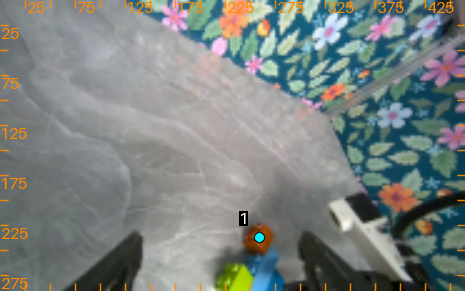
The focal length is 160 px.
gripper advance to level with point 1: 3.1 in
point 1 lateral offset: 1.8 in to the right
